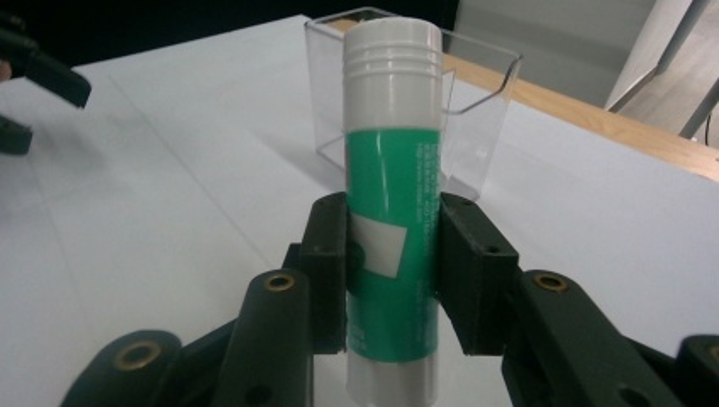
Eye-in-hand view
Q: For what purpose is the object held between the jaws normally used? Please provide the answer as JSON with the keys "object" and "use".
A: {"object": "glue stick", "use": "bonding paper and similar light materials together"}
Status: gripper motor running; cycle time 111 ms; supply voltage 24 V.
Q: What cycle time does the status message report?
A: The reported cycle time is 111 ms.
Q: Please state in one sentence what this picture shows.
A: A dark robotic gripper is holding a green and white glue stick upright above a white surface, with a clear plastic container behind it.
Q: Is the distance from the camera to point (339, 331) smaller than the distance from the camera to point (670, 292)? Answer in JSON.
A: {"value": true}
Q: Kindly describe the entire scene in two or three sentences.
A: In the foreground, two dark gripper jaws clasp an upright cylindrical tube with a green label and pale ends. Behind it, a transparent open container stands on a white-covered surface with a wood-coloured edge. Part of another dark mechanical device is visible at the left, and a section of floor appears at the upper right.
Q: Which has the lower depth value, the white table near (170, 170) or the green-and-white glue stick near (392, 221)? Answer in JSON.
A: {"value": "green-and-white glue stick"}
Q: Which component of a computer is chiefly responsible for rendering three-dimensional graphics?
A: The graphics processing unit (GPU).
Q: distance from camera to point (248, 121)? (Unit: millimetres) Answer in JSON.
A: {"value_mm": 345}
